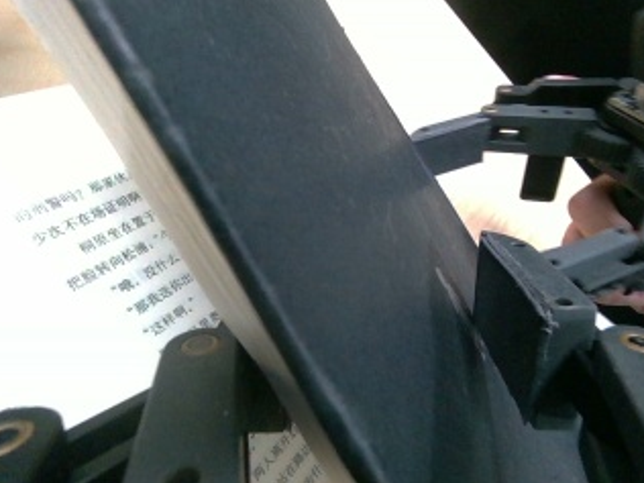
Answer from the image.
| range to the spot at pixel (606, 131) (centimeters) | 18.8 |
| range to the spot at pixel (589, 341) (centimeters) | 6.6 |
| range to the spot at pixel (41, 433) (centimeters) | 5.6 |
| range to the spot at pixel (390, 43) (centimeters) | 33.0 |
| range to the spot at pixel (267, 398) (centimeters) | 7.4 |
